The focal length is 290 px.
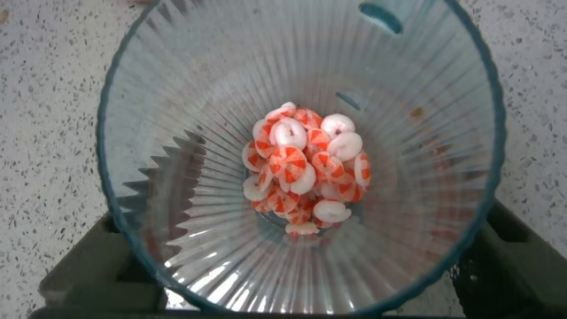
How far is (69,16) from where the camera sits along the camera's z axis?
0.655 feet

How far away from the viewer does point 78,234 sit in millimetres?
174

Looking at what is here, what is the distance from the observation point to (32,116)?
0.19m

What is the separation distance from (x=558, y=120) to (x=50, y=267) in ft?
1.00

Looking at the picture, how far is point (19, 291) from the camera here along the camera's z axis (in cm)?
17.2

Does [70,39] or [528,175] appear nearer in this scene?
[528,175]

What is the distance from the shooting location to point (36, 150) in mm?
186

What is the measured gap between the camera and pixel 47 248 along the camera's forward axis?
0.573 feet

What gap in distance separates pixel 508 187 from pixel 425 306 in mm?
77

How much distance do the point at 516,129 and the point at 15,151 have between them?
307 millimetres

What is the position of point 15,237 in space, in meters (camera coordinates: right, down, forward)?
(-0.166, 0.047, 0.178)

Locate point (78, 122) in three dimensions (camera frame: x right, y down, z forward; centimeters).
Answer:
(-13.2, -2.6, 18.6)

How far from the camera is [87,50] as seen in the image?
0.636 feet

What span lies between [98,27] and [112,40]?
0.050 feet

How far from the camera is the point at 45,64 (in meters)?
0.20

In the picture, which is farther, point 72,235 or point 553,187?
point 72,235

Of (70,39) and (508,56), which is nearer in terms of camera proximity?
(508,56)
